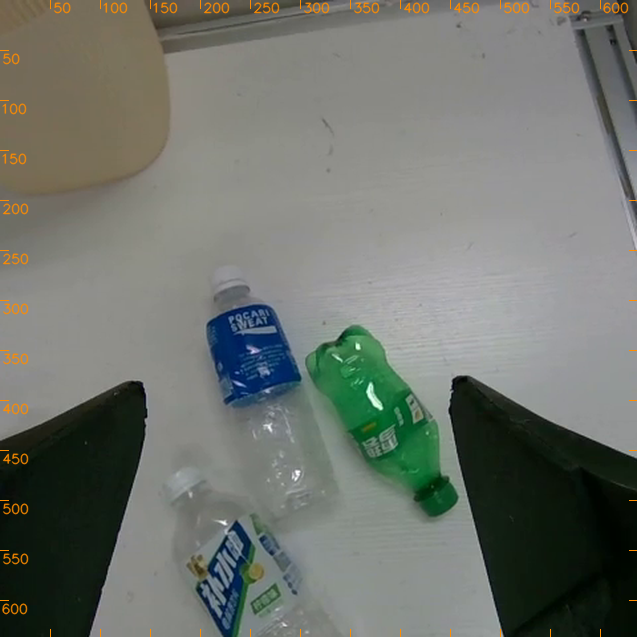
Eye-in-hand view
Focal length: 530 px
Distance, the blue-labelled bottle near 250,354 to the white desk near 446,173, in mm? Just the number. 258
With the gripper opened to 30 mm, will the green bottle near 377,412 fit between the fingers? Nope
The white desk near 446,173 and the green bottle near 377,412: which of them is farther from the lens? white desk
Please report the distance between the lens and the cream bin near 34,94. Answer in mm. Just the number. 390
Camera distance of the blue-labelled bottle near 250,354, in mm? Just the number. 411
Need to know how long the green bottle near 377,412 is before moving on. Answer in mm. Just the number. 157
